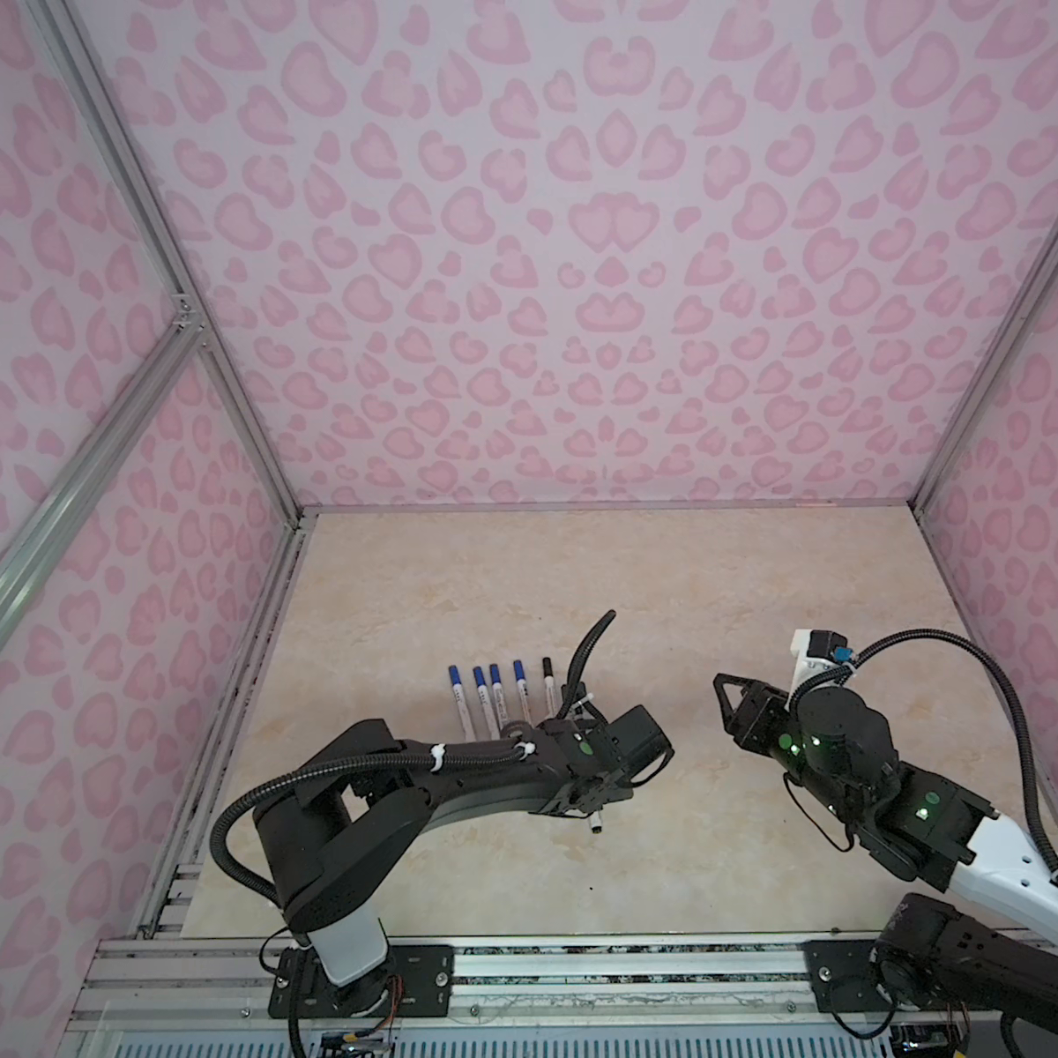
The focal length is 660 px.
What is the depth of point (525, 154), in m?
0.830
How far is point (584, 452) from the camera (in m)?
1.175
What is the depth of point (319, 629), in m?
1.068
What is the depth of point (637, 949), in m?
0.780
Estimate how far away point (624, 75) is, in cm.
77.0
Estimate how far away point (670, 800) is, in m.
0.883
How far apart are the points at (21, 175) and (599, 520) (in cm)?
88.1
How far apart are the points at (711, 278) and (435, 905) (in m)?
0.914
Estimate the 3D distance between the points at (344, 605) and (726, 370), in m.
0.737
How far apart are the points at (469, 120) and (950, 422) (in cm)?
88.6
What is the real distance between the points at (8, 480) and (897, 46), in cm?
106.8
